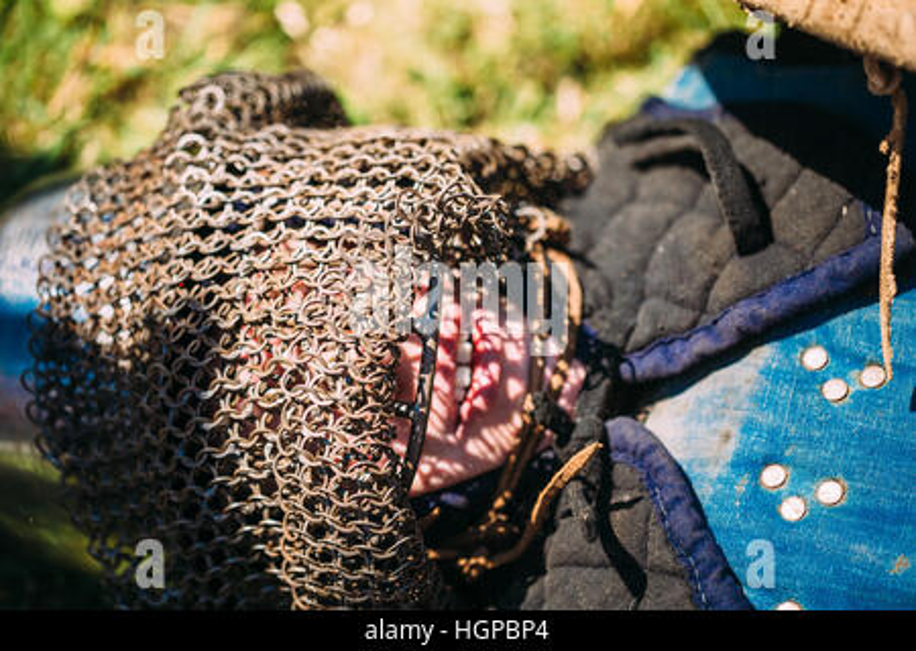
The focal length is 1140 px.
Which one is less deep in the scene, the point at column 575, row 175 or the point at column 831, row 214? Use a full sentence.
Answer:
Depth-wise, of the point at column 575, row 175 and the point at column 831, row 214, the nearer is the point at column 831, row 214.
What depth does the camera see the chainmail coif at? Measure in centimetres. Use a full sentence.
Answer:
In this image, the depth of the chainmail coif is roughly 54.5 cm.
Need depth of the point at column 471, row 395 from the camera. Measure in centimetres. Use a full sentence.
Answer:
In this image, the depth of the point at column 471, row 395 is roughly 57.3 cm.
In this picture, how far from the camera is the point at column 167, row 324? Measure in centimetres. Use a full sentence.
Answer:
The estimated depth of the point at column 167, row 324 from the camera is 55.2 cm.
